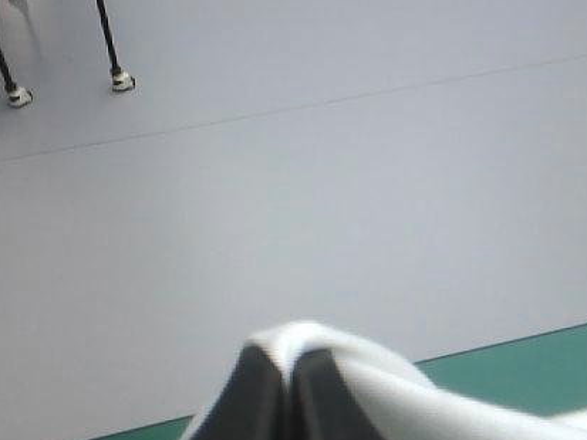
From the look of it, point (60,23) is 2.93 metres from the camera.
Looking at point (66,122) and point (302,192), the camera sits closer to point (302,192).
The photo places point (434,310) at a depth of 1.60 metres.
